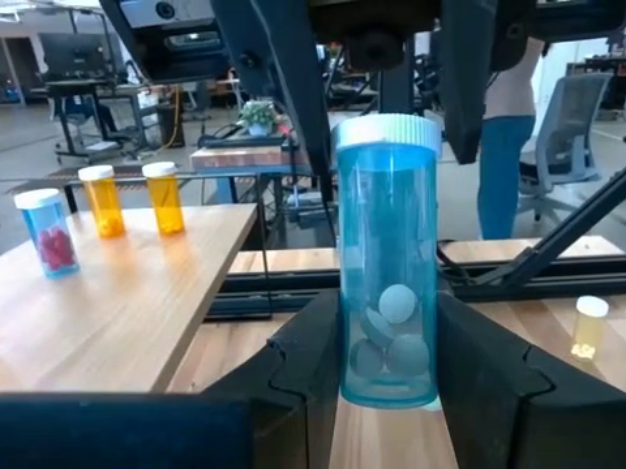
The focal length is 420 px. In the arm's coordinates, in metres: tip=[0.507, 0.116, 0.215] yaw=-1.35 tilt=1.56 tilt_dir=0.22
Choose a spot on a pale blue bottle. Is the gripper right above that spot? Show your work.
Pale blue bottle: pixel (386, 262)
Spot straight below the gripper: (392, 311)
Gap right in the image ≈ -0.001 m
Gap up in the image ≈ -0.014 m, after correcting for the viewing angle (in raw pixels, the point is above the landing spot)
Image right, in the arm's axes = (cos(yaw), sin(yaw)) = (cos(-1.35), sin(-1.35)) = (0.219, -0.976)
Image up, in the arm's axes = (-sin(yaw), cos(yaw)) = (0.976, 0.219)
Move = gap right × image right + gap up × image up = -0.001 × (0.219, -0.976) + (-0.014) × (0.976, 0.219) = (-0.014, -0.002) m
Target = tip + move = (0.507, 0.116) + (-0.014, -0.002) = (0.493, 0.114) m
Length of the move = √((-0.014)² + (-0.002)²) = 0.014 m
Lined up (within 0.02 m)? 0.014 < 0.02, so yes
